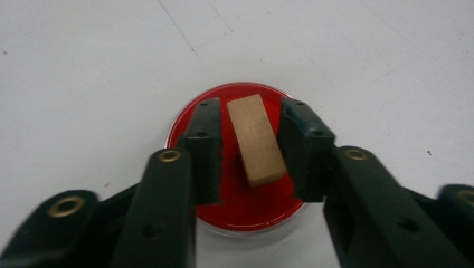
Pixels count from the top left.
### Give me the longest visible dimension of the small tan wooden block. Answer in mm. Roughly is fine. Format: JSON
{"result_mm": 38}

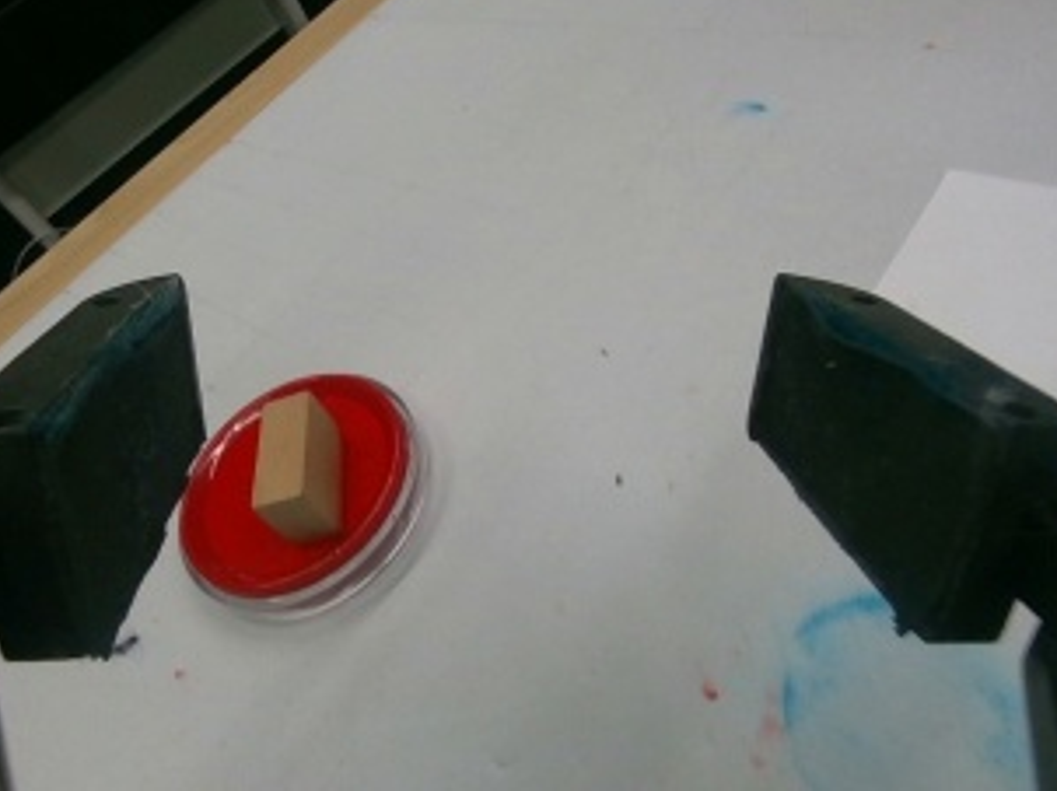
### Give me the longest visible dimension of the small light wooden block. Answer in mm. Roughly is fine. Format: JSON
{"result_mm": 40}

